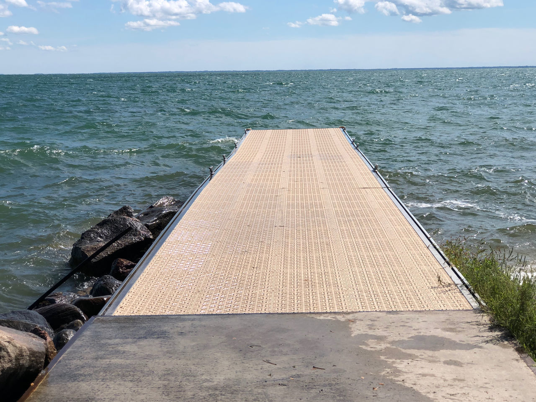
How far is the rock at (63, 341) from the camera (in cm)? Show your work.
Endpoints: (74, 330), (56, 349)
True span ≈ 23.1 cm
Span in pixels = √((74 − 56)² + (349 − 330)²) = 26 px
Focal length ≈ 500 px
Depth = focal length × true span ÷ span in pixels = 500 × 23.1 ÷ 26 = 444.2 cm
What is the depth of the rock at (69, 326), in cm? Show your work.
Endpoints: (57, 332), (82, 321)
True span ≈ 26.4 cm
Span in pixels = √((82 − 57)² + (332 − 321)²) = 27 px
Depth = focal length × true span ÷ span in pixels = 500 × 26.4 ÷ 27 = 488.9 cm
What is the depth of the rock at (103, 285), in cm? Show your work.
Endpoints: (93, 285), (120, 285)
True span ≈ 31.4 cm
Span in pixels = 120 − 93 = 27 px
Depth = focal length × true span ÷ span in pixels = 500 × 31.4 ÷ 27 = 581.5 cm
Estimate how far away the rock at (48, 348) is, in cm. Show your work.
Endpoints: (36, 326), (51, 361)
True span ≈ 25.9 cm
Span in pixels = √((51 − 36)² + (361 − 326)²) = 38 px
Depth = focal length × true span ÷ span in pixels = 500 × 25.9 ÷ 38 = 340.8 cm
